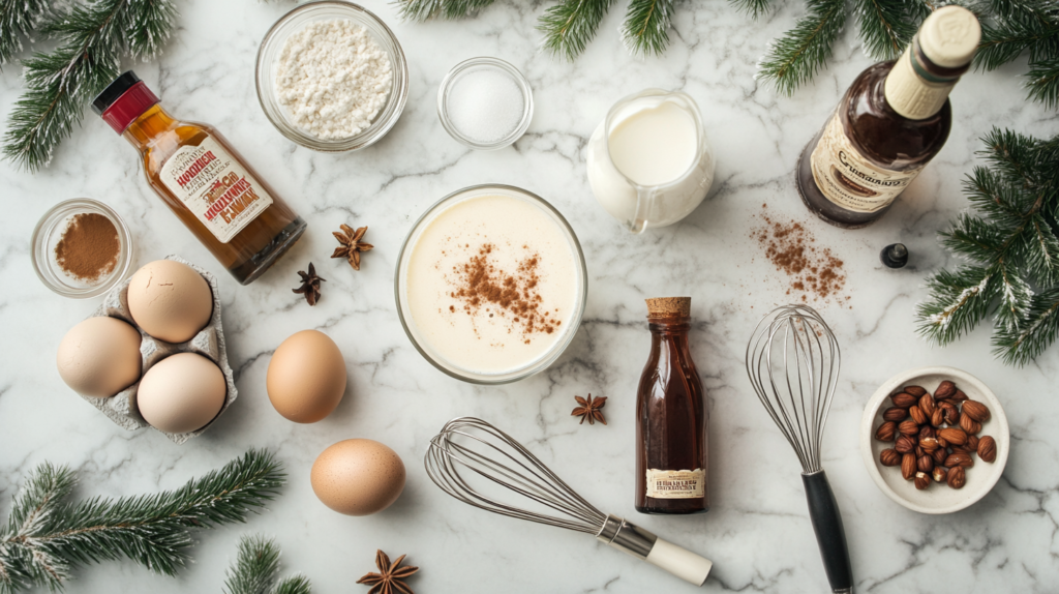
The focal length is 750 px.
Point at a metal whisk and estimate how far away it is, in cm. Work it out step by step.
Position in the image: (533, 481)
Edge pixels: (431, 441), (706, 574)
Apparent size = √((706 - 431)² + (574 - 441)²) = 305 px
Physical size ≈ 21.7 cm
Distance from the camera = focal length · physical size / apparent size = 750 · 21.7 / 305 = 53.4 cm
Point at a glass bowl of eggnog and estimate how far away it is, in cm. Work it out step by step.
Position in the image: (491, 284)
Edge pixels: (479, 381), (502, 186)
Apparent size = √((502 - 479)² + (381 - 186)²) = 196 px
Physical size ≈ 13.0 cm
Distance from the camera = focal length · physical size / apparent size = 750 · 13.0 / 196 = 49.7 cm
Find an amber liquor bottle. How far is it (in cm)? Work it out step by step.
Position in the image: (888, 124)
Edge pixels: (821, 217), (971, 13)
Apparent size = √((971 - 821)² + (217 - 13)²) = 253 px
Physical size ≈ 13.9 cm
Distance from the camera = focal length · physical size / apparent size = 750 · 13.9 / 253 = 41.2 cm
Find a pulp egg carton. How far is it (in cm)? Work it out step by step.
Position in the image: (162, 351)
Edge pixels: (130, 428), (205, 270)
Apparent size = √((205 - 130)² + (428 - 270)²) = 175 px
Physical size ≈ 11.9 cm
Distance from the camera = focal length · physical size / apparent size = 750 · 11.9 / 175 = 51.0 cm
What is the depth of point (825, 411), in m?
0.527
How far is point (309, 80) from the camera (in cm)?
52.8
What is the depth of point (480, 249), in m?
0.501
